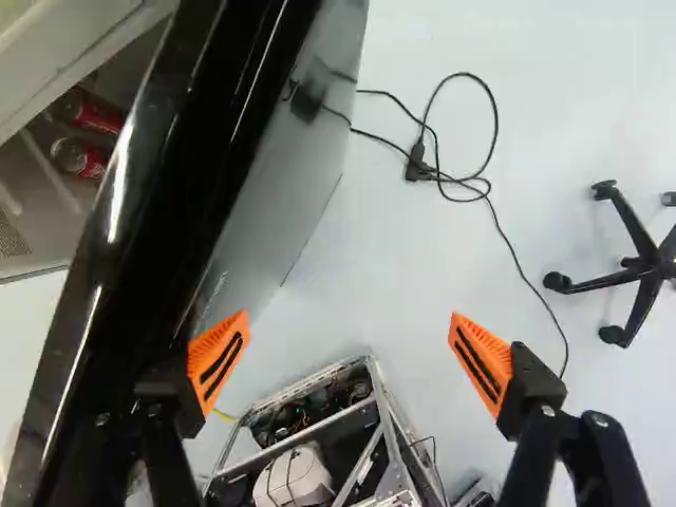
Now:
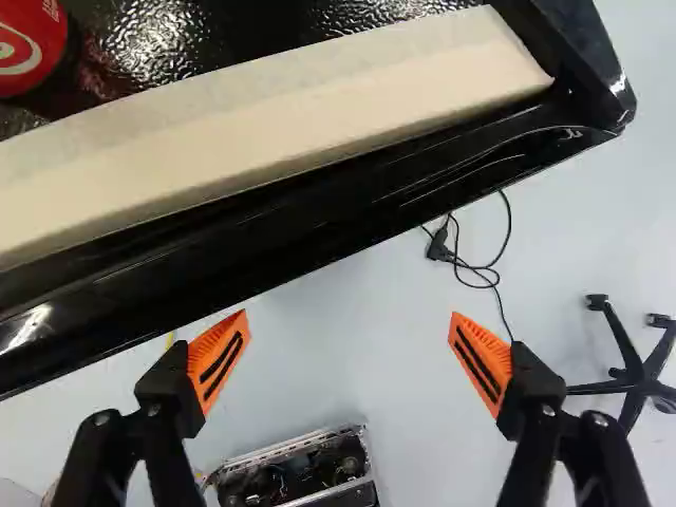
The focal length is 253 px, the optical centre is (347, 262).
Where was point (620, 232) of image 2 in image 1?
[627, 105]
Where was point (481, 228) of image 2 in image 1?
[462, 134]
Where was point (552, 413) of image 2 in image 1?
on the gripper
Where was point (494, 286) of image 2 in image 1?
[486, 196]
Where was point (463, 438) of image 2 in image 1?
hidden
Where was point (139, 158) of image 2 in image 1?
out of view
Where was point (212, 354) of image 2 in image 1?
on the gripper
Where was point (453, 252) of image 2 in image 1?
[435, 168]
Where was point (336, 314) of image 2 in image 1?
[322, 258]
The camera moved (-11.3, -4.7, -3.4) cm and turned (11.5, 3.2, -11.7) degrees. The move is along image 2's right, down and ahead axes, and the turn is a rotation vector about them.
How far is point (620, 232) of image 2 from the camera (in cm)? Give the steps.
Same point in image 1: (627, 105)
Lens distortion: too large to triangulate
Estimated depth ≈ 105.6 cm
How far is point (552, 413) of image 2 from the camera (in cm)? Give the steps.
Same point in image 1: it moves with the camera, so can't triangulate
Estimated depth ≈ 10.3 cm
